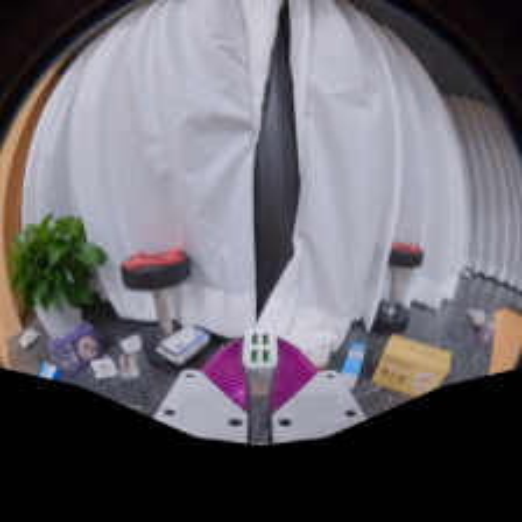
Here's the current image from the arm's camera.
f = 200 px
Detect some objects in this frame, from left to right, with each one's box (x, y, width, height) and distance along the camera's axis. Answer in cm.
small white packet: [119, 333, 23, 21], 47.6 cm
black and red stool: [121, 249, 70, 89], 34.6 cm
white box: [156, 326, 54, 40], 40.7 cm
blue and white packet: [340, 343, 26, 46], 36.1 cm
black and red stool: [373, 242, 51, 94], 52.3 cm

